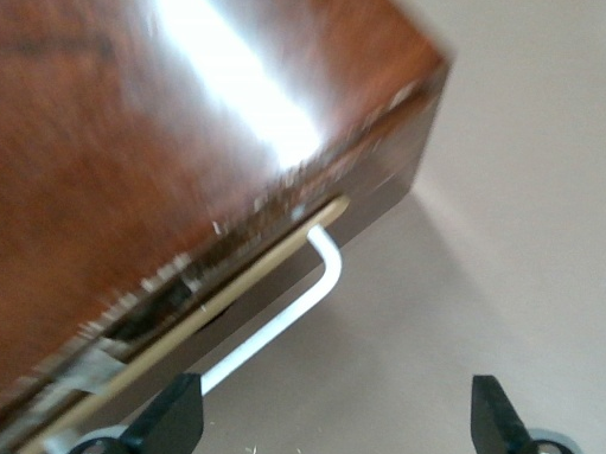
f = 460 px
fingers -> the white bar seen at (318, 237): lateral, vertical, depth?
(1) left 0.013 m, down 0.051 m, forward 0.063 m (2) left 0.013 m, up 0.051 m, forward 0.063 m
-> 2
